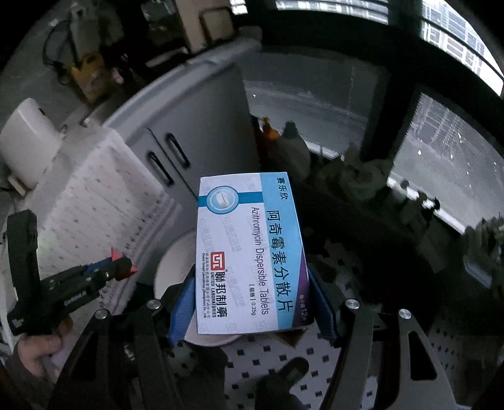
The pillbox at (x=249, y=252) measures 6.2 cm across.
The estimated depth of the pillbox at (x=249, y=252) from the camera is 10.7 cm.
